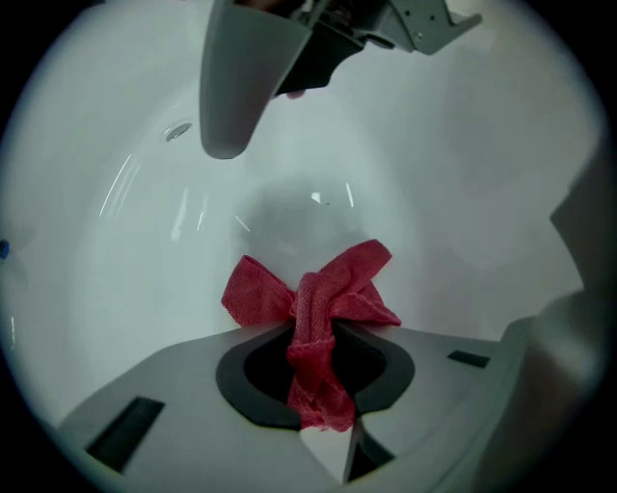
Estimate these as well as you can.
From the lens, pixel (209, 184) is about 156 mm away.
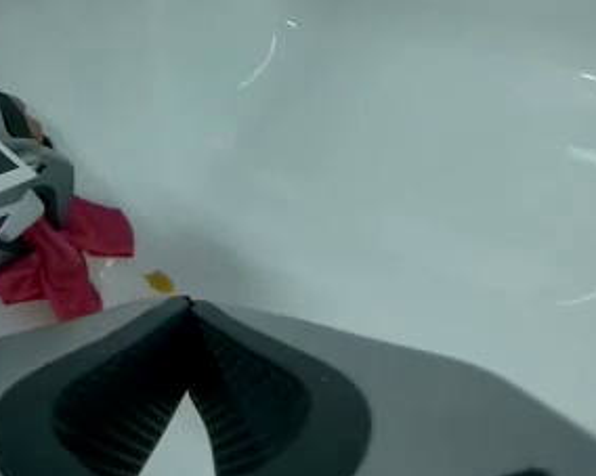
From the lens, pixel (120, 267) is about 253 mm away.
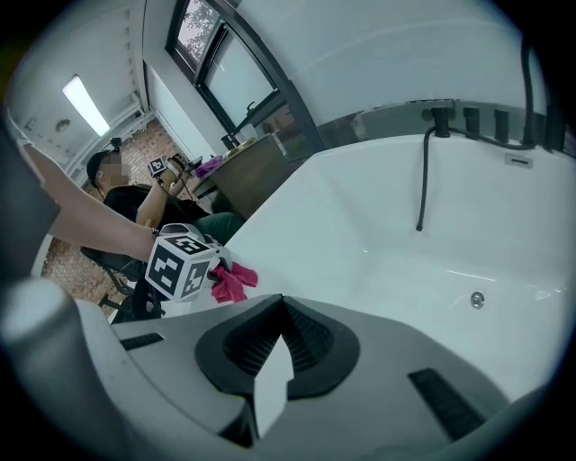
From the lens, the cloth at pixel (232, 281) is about 292 mm away.
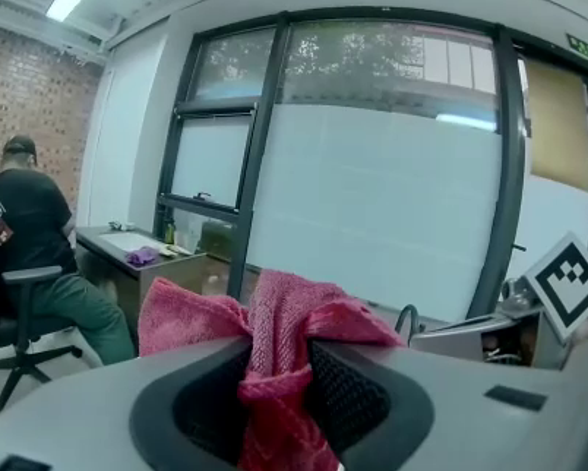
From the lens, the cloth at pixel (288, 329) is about 97 mm away.
